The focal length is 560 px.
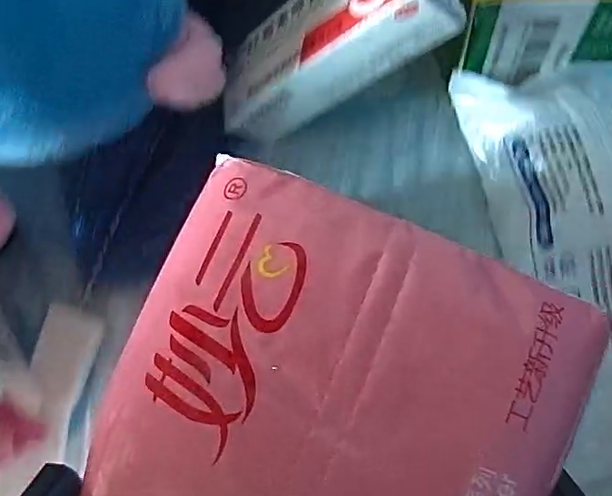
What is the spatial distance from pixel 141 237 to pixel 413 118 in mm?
86

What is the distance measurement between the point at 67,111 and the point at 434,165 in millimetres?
99

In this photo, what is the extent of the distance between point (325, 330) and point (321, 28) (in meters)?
0.074

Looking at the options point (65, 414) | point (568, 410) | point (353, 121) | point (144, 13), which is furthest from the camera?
point (353, 121)

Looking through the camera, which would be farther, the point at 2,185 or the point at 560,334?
the point at 2,185

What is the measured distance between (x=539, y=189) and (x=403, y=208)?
3.8cm

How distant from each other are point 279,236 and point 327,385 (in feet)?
0.090

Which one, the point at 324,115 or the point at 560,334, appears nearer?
the point at 560,334

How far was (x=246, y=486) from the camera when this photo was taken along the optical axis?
0.283 feet

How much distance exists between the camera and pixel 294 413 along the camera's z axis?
3.51 inches

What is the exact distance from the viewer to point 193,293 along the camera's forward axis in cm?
9.8

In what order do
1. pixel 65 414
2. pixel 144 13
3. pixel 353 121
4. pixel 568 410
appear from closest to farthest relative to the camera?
pixel 568 410
pixel 144 13
pixel 65 414
pixel 353 121

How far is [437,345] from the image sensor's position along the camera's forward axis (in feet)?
0.297

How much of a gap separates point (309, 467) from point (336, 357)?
19 mm

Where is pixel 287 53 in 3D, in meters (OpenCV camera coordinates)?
(-0.005, -0.049, 0.134)

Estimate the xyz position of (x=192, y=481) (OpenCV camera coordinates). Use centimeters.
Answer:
(-1.9, 3.9, 8.7)

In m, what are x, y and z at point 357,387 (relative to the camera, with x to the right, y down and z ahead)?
(0.008, 0.023, 0.089)

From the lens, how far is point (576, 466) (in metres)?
0.128

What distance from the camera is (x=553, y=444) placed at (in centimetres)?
8.4

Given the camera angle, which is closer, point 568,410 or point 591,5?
point 568,410

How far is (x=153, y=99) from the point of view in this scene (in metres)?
0.128

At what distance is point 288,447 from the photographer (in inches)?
3.45

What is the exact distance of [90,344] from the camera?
0.144 meters
